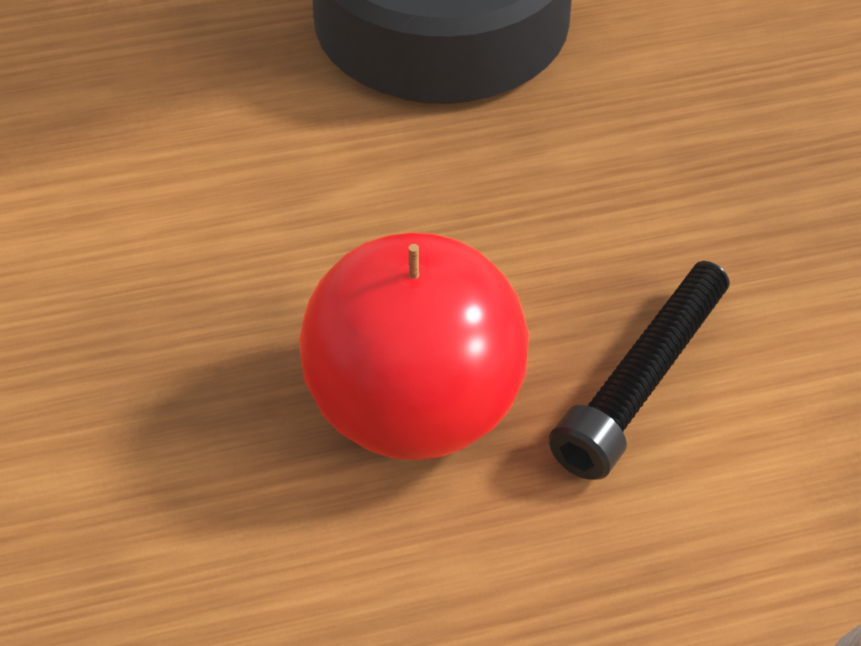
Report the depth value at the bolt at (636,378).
485mm
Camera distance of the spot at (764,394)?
500mm
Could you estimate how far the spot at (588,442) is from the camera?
468mm
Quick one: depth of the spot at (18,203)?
546mm
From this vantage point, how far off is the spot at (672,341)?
495mm
